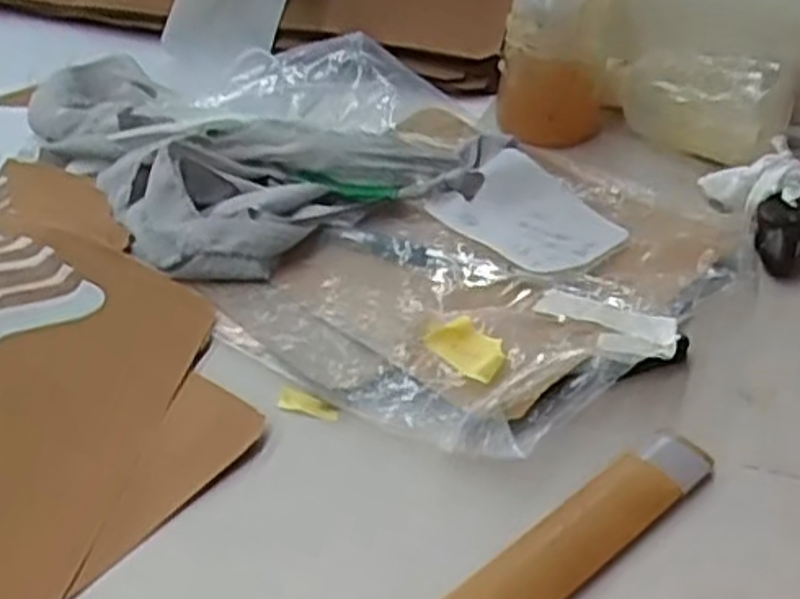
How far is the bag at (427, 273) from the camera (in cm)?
53.2
